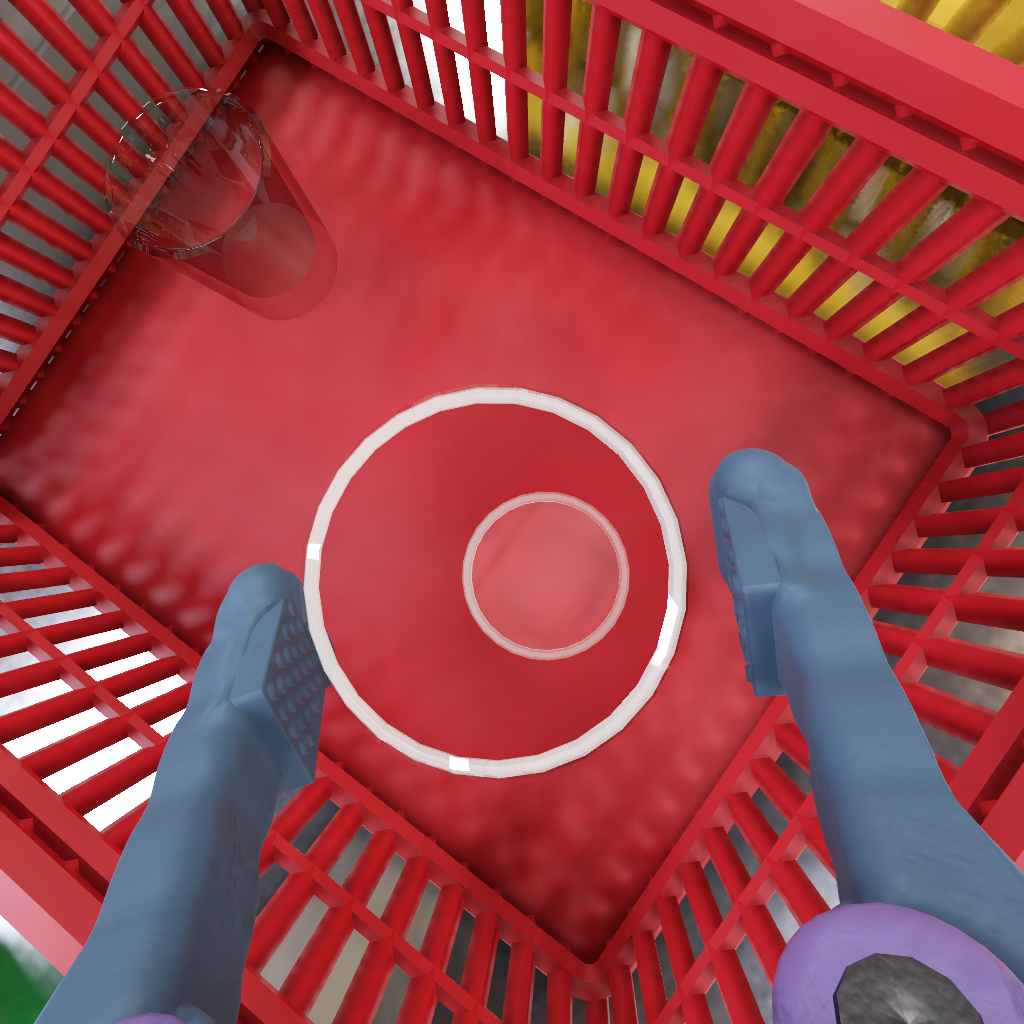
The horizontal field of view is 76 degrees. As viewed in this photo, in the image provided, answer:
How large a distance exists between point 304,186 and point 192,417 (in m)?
0.09

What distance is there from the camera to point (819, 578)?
94mm

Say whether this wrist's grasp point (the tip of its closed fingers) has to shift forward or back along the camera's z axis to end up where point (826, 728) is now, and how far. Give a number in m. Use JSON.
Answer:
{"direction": "back", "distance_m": 0.063}

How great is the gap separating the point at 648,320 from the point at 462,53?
96 mm

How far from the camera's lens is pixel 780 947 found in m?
0.14

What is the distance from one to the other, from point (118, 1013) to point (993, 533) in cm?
18.7

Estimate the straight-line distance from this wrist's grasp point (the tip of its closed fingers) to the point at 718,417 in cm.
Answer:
10.7

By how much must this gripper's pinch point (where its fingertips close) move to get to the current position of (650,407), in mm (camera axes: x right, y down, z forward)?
(45, -46, 75)

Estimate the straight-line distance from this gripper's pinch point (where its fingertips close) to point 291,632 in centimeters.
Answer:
4.4

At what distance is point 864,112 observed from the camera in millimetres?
136

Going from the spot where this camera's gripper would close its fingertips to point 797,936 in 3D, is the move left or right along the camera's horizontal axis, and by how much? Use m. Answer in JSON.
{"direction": "right", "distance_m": 0.023}

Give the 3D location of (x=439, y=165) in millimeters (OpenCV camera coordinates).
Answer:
(-25, -122, 229)

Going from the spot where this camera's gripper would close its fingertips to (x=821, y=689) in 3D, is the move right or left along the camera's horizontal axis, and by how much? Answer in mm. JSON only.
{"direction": "right", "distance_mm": 37}

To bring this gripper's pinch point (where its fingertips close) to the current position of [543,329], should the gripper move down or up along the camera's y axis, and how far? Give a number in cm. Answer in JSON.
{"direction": "up", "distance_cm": 7.3}

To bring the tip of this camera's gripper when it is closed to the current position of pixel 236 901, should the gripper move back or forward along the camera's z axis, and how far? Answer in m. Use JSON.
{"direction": "back", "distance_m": 0.051}

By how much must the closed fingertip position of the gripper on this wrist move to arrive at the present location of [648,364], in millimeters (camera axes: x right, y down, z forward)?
(45, -60, 77)

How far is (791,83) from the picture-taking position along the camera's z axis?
5.49 inches

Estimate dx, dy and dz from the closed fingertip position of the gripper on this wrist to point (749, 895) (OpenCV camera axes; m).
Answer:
(0.058, 0.081, 0.023)

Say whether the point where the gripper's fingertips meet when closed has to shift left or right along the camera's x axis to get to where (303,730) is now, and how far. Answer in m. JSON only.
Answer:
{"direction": "left", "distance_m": 0.036}

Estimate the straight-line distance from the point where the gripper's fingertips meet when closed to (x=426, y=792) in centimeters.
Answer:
11.1
